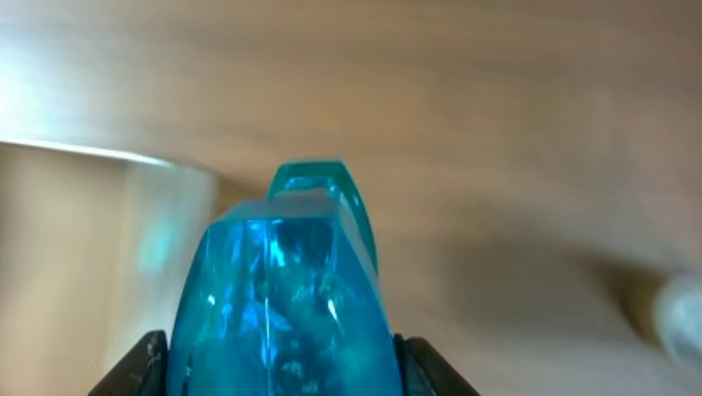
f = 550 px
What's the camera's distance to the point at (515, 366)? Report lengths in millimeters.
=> 349 mm.
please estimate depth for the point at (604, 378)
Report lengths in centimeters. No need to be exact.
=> 35 cm.
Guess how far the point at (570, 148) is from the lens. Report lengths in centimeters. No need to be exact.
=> 35 cm.
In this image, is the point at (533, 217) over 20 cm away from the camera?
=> Yes.
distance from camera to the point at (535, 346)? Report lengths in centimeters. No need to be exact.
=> 35 cm.
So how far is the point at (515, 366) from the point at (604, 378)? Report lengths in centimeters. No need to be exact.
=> 5 cm.
